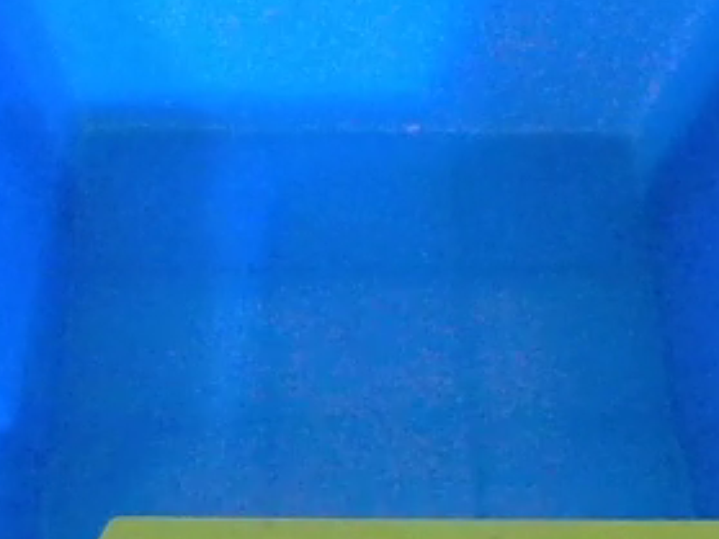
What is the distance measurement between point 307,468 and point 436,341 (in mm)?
37

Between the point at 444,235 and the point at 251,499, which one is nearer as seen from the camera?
the point at 251,499

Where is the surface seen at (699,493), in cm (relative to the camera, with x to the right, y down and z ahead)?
(6.7, 4.4, 19.6)

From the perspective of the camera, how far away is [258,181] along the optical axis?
22.5 centimetres

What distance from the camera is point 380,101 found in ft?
0.732

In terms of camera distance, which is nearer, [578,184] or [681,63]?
[681,63]

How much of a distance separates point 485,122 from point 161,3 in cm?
7.7

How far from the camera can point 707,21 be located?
19.1 centimetres

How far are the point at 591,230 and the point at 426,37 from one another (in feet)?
0.187

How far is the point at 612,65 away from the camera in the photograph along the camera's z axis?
8.34 inches

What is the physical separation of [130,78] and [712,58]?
119 millimetres

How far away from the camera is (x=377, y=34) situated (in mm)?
205

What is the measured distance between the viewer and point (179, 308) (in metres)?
0.213

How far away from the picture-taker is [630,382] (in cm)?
21.0

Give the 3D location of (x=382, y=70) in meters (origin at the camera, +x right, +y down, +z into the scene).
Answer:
(0.005, -0.042, 0.215)

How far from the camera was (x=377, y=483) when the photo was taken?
20.1cm

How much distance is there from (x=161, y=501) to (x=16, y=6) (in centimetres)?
9.6

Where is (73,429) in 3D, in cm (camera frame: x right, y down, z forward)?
(-5.6, 3.1, 20.3)

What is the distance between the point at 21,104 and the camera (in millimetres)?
187
